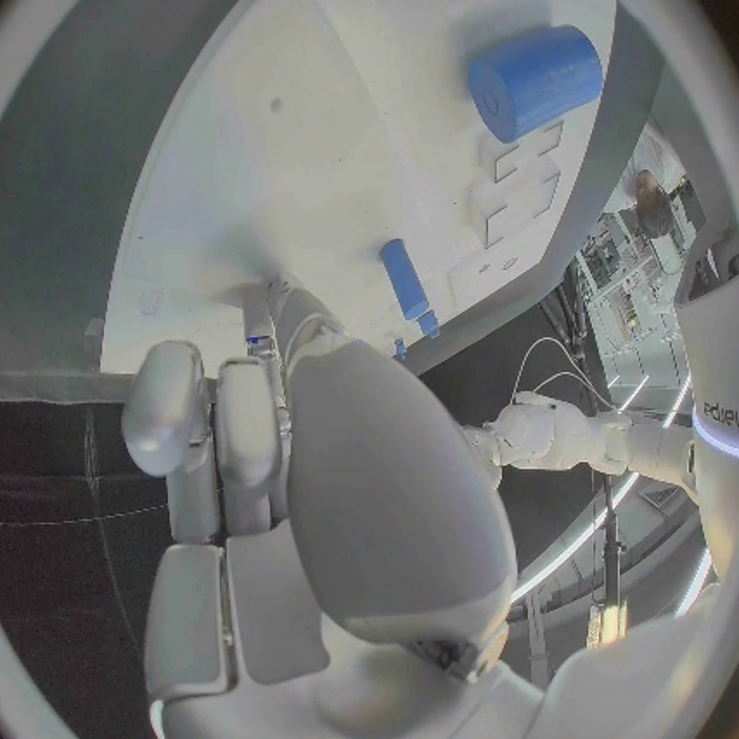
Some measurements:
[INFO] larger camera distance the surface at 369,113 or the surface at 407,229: the surface at 407,229
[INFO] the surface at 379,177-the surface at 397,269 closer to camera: the surface at 379,177
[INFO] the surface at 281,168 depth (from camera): 8.0 cm
